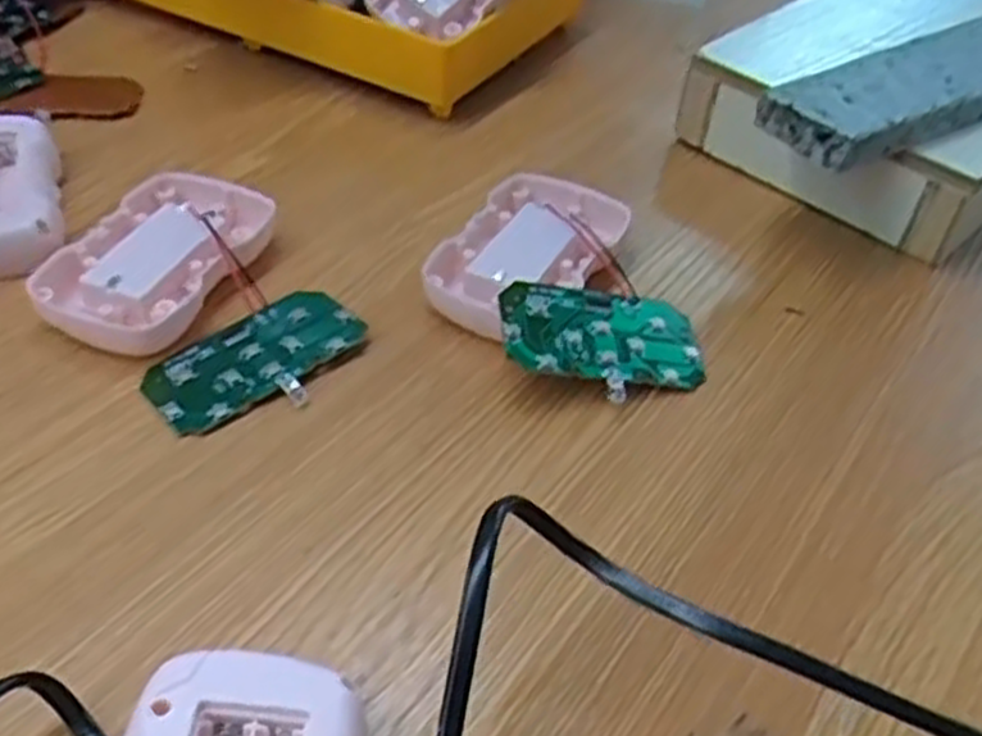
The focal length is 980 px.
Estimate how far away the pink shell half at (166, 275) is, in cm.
35.6
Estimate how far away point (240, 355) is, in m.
0.327
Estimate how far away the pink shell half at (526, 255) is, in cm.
37.1
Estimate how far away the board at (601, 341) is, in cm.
33.7
